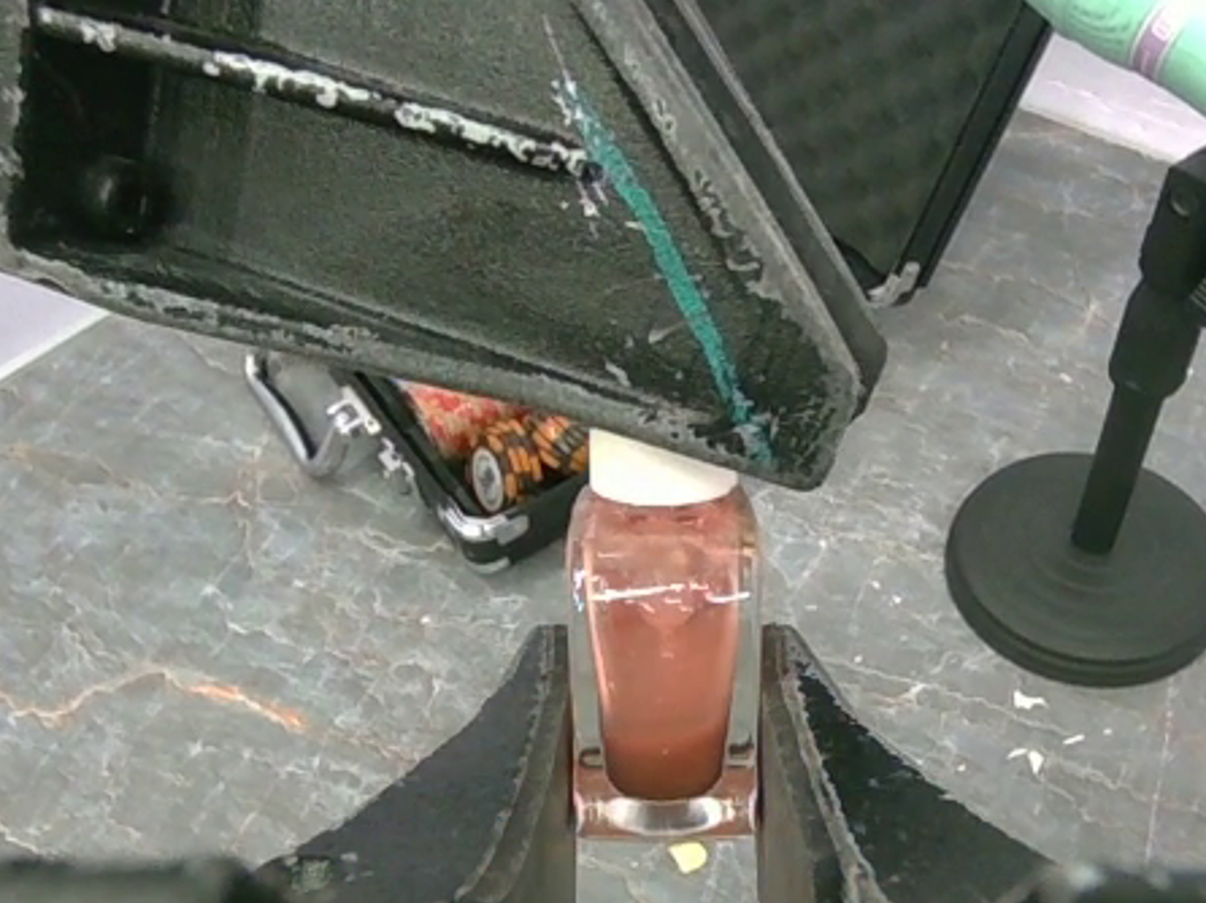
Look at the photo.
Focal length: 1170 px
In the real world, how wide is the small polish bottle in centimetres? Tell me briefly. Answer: That'd be about 1.9 cm.
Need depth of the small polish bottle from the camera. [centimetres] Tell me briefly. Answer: It's roughly 12.1 cm from the lens.
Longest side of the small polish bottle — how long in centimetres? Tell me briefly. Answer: Estimated 4.0 cm.
